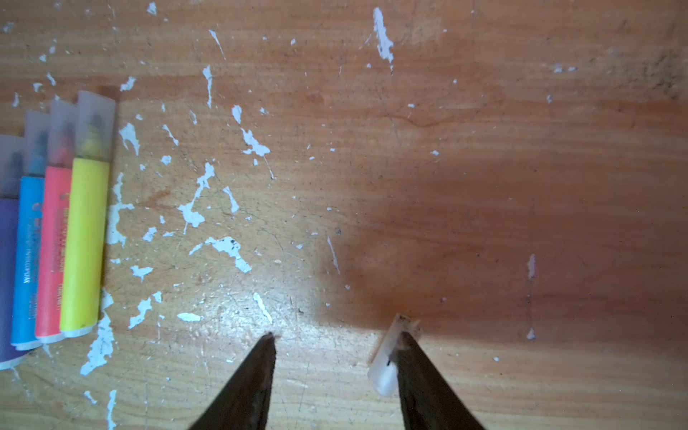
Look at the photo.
depth at the surface at 326,102: 13 cm.
the surface at 216,205 depth estimate: 14 cm.
estimated depth of the surface at 622,339: 12 cm.
